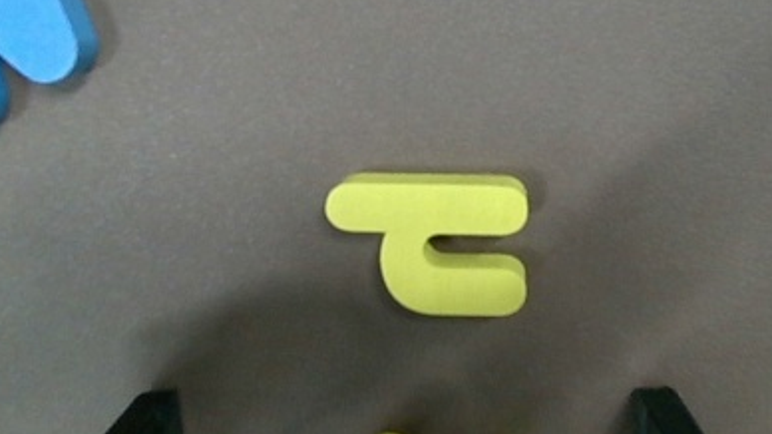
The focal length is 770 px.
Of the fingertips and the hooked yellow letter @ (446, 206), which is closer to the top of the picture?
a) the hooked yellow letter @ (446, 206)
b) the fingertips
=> a) the hooked yellow letter @ (446, 206)
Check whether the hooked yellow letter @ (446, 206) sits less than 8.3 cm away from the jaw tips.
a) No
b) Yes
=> b) Yes
